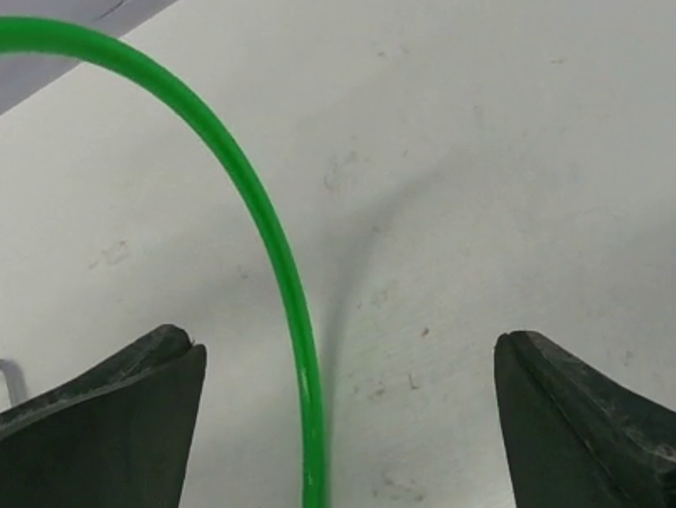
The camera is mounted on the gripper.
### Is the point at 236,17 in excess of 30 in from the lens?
no

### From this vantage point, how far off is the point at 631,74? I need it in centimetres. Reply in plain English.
The z-distance from the camera to the point at 631,74 is 39.7 cm.

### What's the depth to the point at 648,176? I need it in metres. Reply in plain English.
The z-distance from the camera to the point at 648,176 is 0.372 m.

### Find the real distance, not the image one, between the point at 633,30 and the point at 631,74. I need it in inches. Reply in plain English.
The real-world distance between the point at 633,30 and the point at 631,74 is approximately 1.1 in.

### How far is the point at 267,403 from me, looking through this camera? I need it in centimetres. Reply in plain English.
Seen from the camera, the point at 267,403 lies at a depth of 42.8 cm.

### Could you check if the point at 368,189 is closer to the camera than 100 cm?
yes

